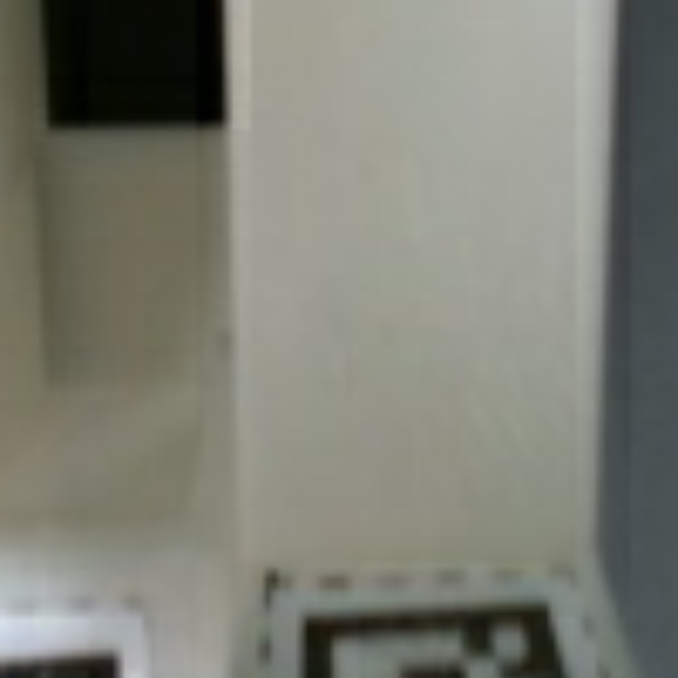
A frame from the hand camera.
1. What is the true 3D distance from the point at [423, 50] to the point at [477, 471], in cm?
1.8
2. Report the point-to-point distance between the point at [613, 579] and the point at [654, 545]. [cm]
0.8
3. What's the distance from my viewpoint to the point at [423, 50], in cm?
7.4
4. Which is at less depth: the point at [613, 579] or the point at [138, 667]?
point at [138, 667]
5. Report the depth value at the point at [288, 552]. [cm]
8.0
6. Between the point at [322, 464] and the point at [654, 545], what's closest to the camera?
point at [322, 464]
